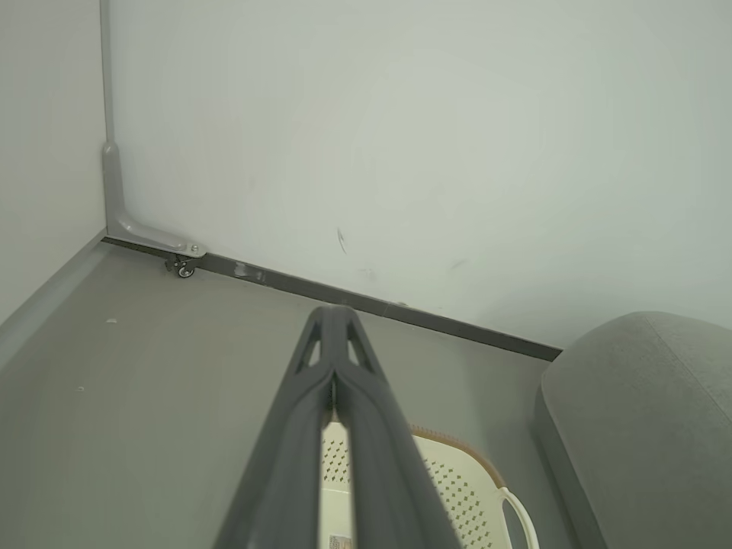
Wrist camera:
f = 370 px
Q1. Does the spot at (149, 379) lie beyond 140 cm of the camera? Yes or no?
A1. No

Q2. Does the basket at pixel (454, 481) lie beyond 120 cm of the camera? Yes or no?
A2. No

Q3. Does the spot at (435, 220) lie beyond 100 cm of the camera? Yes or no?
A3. No

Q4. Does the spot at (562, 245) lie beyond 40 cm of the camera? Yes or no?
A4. Yes

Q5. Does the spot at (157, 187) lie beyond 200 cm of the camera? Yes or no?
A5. No

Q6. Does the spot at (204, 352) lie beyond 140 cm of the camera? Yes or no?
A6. No

